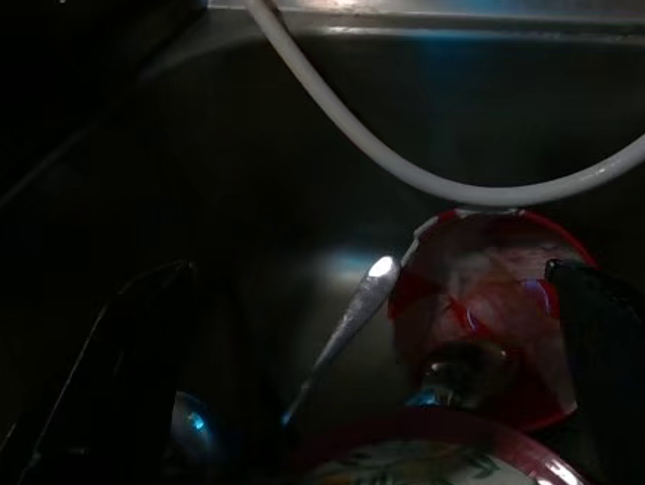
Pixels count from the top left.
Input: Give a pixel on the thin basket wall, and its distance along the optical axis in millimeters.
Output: no thin basket wall visible
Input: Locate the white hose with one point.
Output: (369,141)
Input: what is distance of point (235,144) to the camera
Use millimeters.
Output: approx. 344mm
